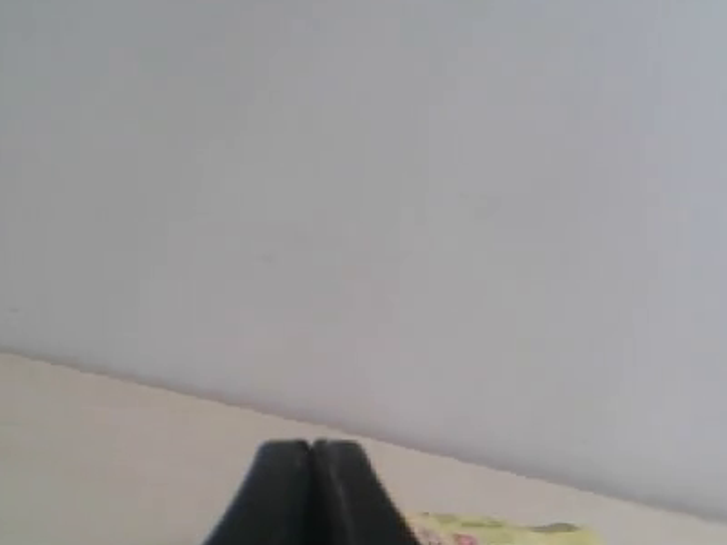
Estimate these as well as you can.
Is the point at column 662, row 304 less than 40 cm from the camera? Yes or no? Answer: no
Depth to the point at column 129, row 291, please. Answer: 68.2 cm
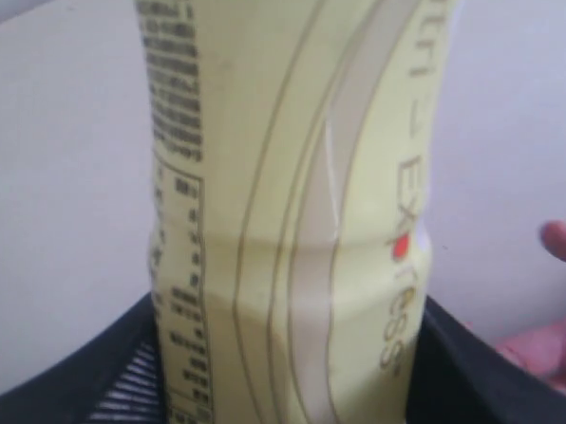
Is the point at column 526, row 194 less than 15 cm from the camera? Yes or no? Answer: no
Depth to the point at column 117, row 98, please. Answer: 33.1 cm
